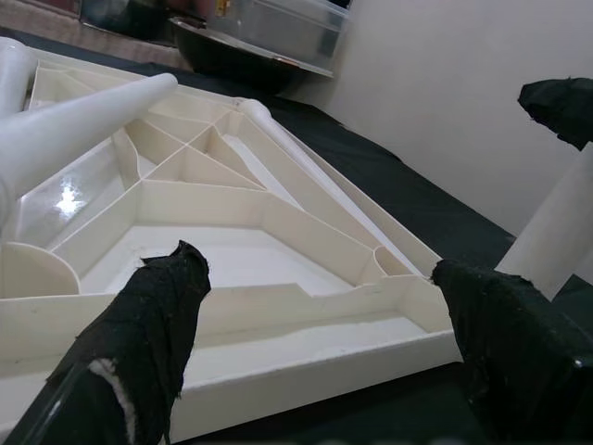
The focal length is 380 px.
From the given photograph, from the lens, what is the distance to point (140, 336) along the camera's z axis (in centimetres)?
6.3

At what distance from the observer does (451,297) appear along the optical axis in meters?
0.09

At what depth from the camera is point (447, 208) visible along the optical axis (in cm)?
57.3

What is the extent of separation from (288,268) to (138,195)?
0.11 metres

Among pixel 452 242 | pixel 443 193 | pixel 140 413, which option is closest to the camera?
pixel 140 413

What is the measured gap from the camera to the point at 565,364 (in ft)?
0.20

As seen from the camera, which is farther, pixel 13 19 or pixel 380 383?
pixel 13 19

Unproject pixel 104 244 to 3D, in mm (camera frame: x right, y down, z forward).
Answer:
(-104, 11, 199)

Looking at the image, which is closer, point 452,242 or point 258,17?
point 452,242

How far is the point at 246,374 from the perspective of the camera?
139 millimetres

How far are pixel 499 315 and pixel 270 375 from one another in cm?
9.6

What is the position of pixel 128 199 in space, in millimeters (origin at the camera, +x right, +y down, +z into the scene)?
(-105, -14, 228)

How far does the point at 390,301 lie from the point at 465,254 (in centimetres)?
19.7

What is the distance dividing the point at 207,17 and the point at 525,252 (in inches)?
37.52

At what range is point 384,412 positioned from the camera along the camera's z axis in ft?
0.61

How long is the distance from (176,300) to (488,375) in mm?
66

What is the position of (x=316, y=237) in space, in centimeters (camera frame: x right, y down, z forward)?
(1.2, 1.1, 27.8)

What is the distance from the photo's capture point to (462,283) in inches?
3.49

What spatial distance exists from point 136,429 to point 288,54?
3.053 feet

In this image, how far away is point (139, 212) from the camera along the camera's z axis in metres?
0.25

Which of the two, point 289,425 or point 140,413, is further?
point 289,425

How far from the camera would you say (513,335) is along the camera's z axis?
0.07 meters

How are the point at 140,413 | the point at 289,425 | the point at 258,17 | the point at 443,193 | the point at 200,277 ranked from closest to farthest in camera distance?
the point at 140,413 → the point at 200,277 → the point at 289,425 → the point at 443,193 → the point at 258,17
